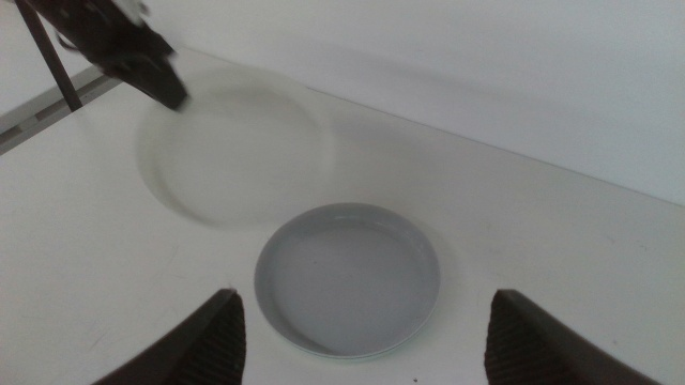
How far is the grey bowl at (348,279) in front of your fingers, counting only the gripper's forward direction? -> Around 34.6 centimeters forward.
